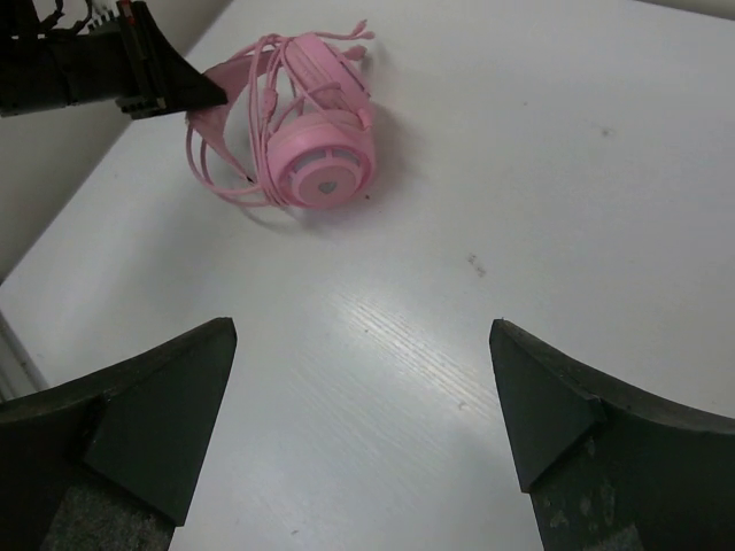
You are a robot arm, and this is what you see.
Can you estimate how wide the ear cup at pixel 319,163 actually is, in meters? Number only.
0.093
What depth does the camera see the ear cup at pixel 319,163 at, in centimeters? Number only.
38.2
